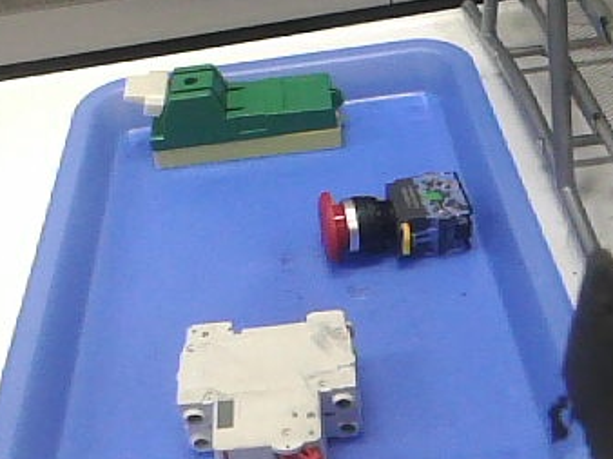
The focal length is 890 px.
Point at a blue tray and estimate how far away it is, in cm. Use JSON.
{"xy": [151, 253], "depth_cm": 49.8}
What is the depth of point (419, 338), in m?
0.424
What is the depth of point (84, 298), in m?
0.471
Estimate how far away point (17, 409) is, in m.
0.391
